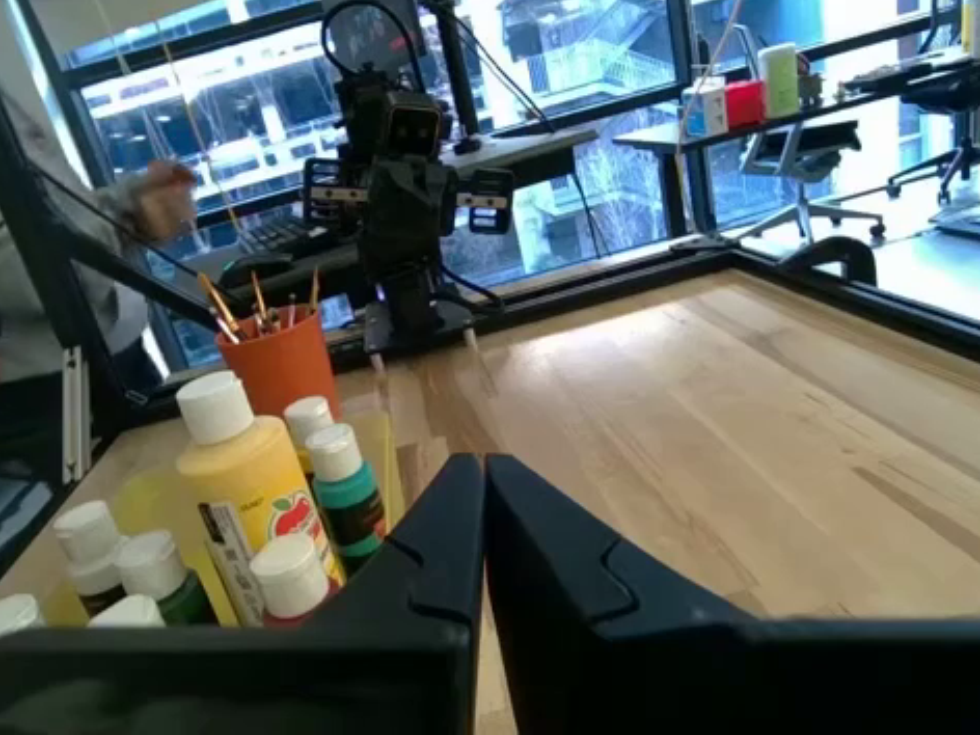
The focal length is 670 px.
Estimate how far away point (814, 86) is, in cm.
224.8
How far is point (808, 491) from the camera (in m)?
0.38
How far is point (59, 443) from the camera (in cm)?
78.0
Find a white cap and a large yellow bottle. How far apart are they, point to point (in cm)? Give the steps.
White cap: pixel (216, 414), depth ~ 27.2 cm
Large yellow bottle: pixel (239, 468), depth ~ 27.2 cm
Offset in the image plane ~ 2.4 cm
Depth offset = 27.2 - 27.2 = 0.0 cm
Straight-line distance = sqrt(offset in the image plane**2 + depth offset**2) = sqrt(2.4**2 + 0.0**2) = 2.4 cm
